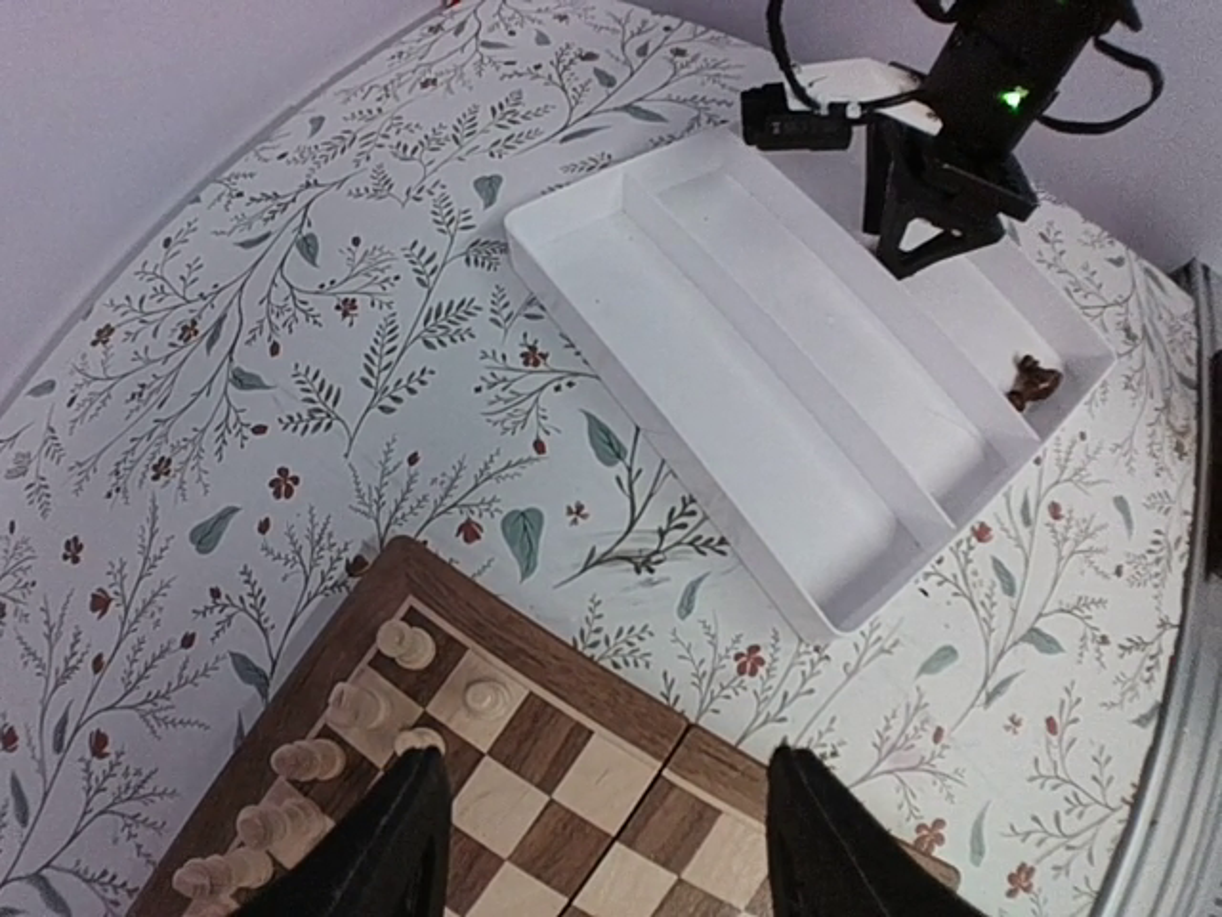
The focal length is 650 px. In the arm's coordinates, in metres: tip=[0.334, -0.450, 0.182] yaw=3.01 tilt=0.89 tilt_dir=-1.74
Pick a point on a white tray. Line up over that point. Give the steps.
White tray: at (821, 396)
Where the gripper would land: (591, 758)
Error right in the image ≈ 0.114 m
Error up in the image ≈ 0.165 m
Image right, in the arm's axes = (cos(yaw), sin(yaw)) = (cos(3.01), sin(3.01)) = (-0.991, 0.131)
Image up, in the arm's axes = (-sin(yaw), cos(yaw)) = (-0.131, -0.991)
Move = error right × image right + error up × image up = 0.114 × (-0.991, 0.131) + 0.165 × (-0.131, -0.991) = (-0.135, -0.149) m
New position = tip + move = (0.334, -0.450) + (-0.135, -0.149) = (0.199, -0.599) m
Distance to move = √((-0.135)² + (-0.149)²) = 0.201 m
Already lined up (within 0.02 m)? 0.201 ≥ 0.02, so no
